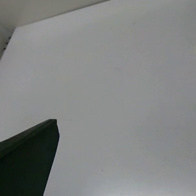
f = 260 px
### Say the depth of the spot at (140, 181).
51.5 centimetres

### Say the depth of the spot at (13, 113).
84.2 centimetres

### Say the depth of the spot at (98, 25).
84.4 centimetres

### Say the depth of the spot at (143, 133).
56.3 centimetres

### Say the depth of the spot at (47, 141).
13.9 centimetres

### Say the depth of the spot at (93, 6).
91.8 centimetres

